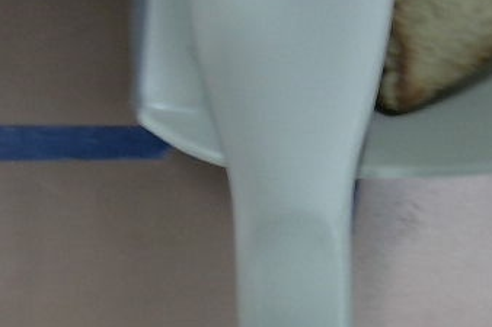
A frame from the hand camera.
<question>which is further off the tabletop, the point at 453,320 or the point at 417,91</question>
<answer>the point at 417,91</answer>
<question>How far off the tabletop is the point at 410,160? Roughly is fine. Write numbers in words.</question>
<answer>four centimetres</answer>
